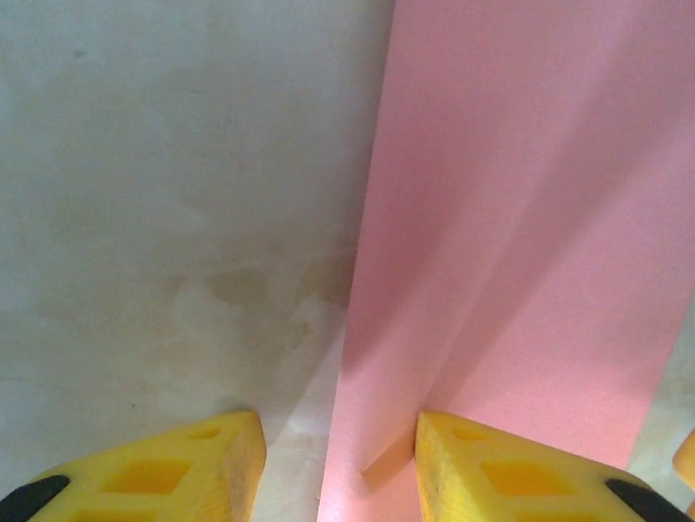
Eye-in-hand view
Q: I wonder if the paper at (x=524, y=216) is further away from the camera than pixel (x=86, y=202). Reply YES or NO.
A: YES
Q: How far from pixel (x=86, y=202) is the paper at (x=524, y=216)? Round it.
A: 8cm
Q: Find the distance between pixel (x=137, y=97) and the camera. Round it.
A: 7cm
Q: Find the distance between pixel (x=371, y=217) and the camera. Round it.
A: 8cm
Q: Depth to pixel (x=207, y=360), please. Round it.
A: 8cm
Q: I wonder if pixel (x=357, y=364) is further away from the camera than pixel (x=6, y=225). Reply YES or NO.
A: YES
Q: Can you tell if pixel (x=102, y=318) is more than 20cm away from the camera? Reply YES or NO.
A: NO
